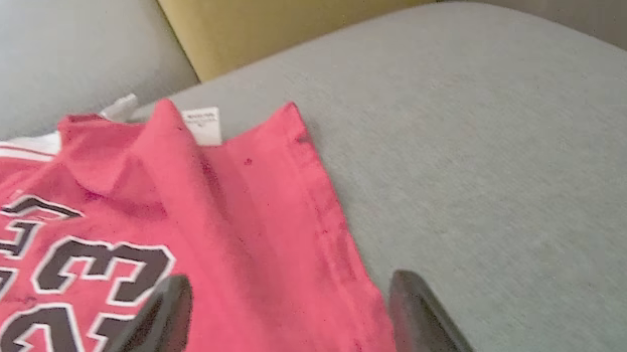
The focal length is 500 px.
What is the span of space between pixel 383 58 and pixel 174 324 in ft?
1.16

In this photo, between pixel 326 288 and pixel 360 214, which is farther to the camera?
pixel 360 214

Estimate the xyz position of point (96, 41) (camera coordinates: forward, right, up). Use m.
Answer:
(0.735, -0.316, 0.194)

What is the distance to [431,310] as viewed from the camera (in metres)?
0.10

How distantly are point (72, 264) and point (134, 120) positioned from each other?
0.20 metres

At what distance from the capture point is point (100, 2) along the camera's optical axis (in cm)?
92.6

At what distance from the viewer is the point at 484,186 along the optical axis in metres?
0.27

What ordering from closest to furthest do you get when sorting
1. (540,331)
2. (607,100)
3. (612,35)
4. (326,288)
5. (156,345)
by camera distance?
(156,345) → (540,331) → (326,288) → (607,100) → (612,35)

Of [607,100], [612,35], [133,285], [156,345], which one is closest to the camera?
[156,345]

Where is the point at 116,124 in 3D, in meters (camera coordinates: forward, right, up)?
(0.333, -0.132, 0.034)

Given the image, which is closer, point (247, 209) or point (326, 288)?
point (326, 288)

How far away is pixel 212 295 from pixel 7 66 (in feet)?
2.14

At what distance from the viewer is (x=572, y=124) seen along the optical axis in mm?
298

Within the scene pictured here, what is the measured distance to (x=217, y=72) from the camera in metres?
0.63

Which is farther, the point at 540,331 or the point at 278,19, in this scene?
the point at 278,19

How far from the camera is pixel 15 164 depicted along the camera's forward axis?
378 mm

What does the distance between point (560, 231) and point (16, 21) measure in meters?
1.00

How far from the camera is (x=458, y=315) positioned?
210mm

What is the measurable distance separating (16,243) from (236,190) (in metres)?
0.14

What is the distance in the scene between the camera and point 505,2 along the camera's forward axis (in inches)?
22.47

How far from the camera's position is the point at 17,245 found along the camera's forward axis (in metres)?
0.28

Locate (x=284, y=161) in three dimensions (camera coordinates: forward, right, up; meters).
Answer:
(0.310, -0.018, 0.008)

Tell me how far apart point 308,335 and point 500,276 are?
0.296 ft
